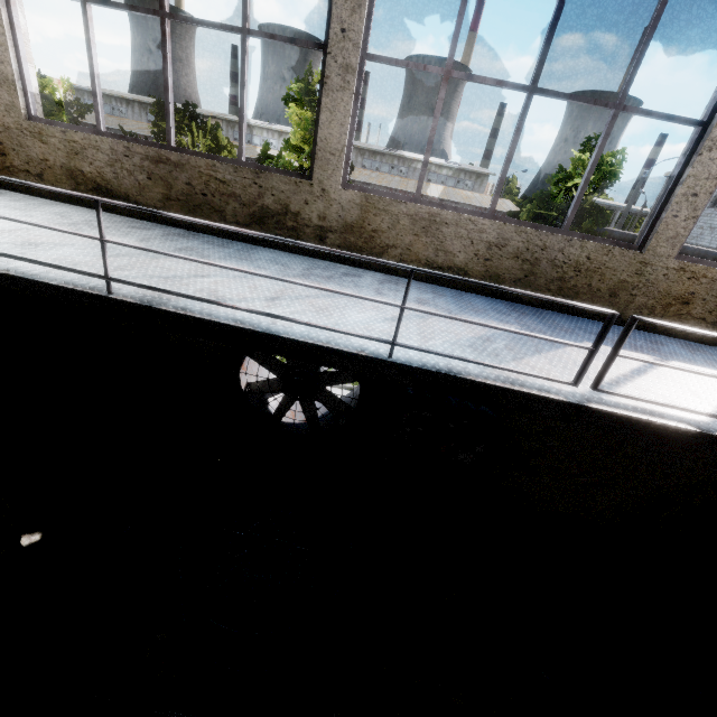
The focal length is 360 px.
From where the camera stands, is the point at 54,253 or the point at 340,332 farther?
the point at 54,253

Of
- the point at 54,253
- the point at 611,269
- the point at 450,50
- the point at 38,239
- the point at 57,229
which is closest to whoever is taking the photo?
the point at 57,229

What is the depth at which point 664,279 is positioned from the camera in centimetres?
439

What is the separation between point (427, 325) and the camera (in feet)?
11.0

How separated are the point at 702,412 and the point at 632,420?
17.7 inches

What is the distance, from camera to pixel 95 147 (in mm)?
4559

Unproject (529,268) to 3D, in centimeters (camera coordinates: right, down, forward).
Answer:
(216, -114, 453)

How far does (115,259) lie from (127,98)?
183 ft

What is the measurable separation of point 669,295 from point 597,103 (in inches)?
95.5

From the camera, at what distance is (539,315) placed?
442 centimetres

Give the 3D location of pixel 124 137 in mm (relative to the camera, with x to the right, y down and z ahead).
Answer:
(-2950, -2794, 4527)

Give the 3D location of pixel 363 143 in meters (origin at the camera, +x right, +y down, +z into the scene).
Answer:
(0.65, -27.68, 46.25)

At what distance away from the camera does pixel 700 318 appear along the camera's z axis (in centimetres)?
454

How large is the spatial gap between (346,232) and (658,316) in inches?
163

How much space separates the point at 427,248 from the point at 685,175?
2.85 metres

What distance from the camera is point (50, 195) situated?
491 cm

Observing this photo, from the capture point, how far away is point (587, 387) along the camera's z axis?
281 cm

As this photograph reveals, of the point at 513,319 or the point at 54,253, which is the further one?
the point at 513,319

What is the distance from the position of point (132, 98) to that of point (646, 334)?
5774 cm

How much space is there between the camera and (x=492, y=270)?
4.60 metres

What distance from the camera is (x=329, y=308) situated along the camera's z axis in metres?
3.27

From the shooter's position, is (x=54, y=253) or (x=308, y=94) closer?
(x=54, y=253)

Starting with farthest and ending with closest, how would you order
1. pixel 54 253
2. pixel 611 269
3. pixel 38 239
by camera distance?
pixel 611 269
pixel 38 239
pixel 54 253
